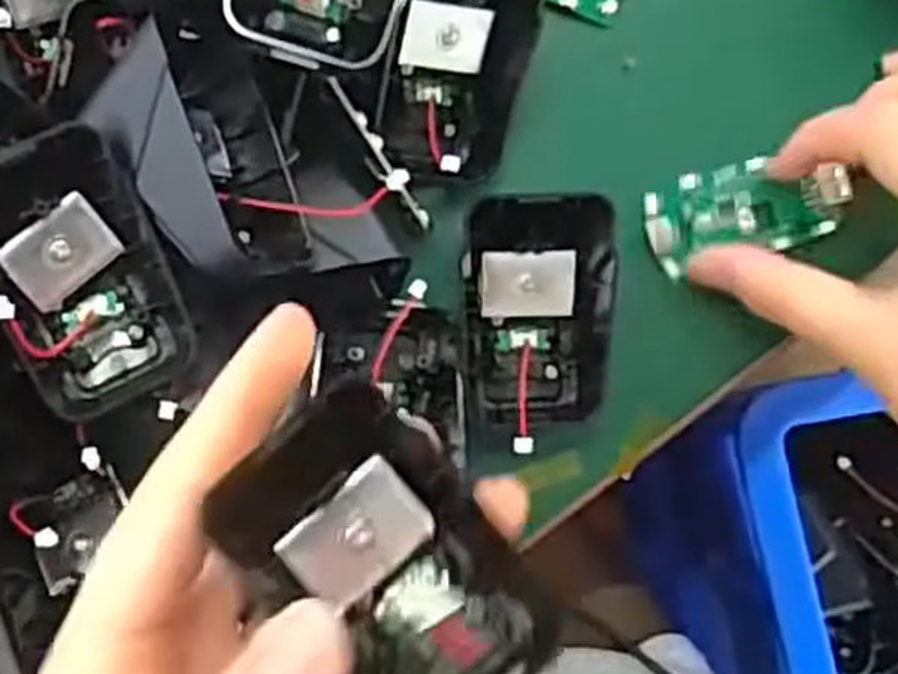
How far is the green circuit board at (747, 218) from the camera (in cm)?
34.4
